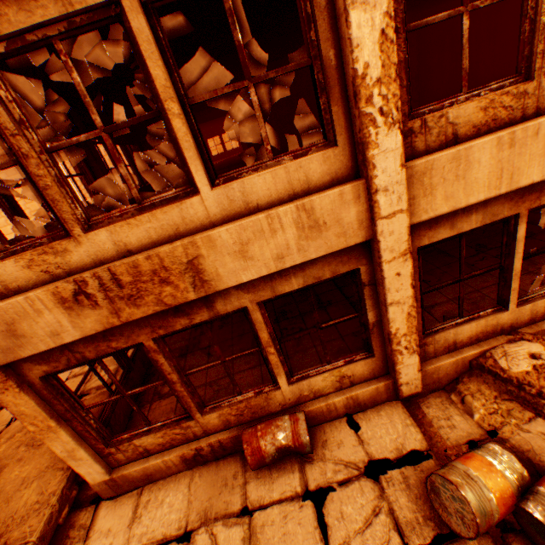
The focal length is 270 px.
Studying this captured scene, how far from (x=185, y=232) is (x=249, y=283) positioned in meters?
0.96

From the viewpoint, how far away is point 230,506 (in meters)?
3.68

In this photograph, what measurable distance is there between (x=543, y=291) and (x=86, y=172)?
30.6 feet

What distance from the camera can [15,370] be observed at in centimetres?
333

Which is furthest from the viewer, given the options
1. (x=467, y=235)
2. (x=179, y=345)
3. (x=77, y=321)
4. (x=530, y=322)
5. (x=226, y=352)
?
(x=467, y=235)

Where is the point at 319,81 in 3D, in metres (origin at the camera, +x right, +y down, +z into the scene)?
(0.45, -1.82, 2.59)

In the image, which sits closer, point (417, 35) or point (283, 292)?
point (283, 292)

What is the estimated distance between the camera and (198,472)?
4.20m

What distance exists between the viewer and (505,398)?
12.7 feet

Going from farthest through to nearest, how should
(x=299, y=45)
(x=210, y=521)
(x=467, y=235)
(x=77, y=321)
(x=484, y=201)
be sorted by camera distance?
(x=299, y=45), (x=467, y=235), (x=210, y=521), (x=484, y=201), (x=77, y=321)

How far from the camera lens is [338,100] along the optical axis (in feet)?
8.64

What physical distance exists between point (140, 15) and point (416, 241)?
3.53 m

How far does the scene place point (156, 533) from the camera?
12.0 feet

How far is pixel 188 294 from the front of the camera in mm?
3107

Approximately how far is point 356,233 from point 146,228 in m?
2.29

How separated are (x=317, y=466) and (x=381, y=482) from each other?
828 millimetres

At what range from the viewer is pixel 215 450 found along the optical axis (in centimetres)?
429

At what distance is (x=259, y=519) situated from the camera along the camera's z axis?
136 inches

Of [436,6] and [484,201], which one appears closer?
[484,201]

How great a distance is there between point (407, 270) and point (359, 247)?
25.4 inches

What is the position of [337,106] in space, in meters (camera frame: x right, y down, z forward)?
(0.63, -1.61, 2.65)

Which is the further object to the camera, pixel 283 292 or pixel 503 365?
pixel 503 365

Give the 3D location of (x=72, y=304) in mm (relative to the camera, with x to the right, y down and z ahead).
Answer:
(-2167, 347, 2957)
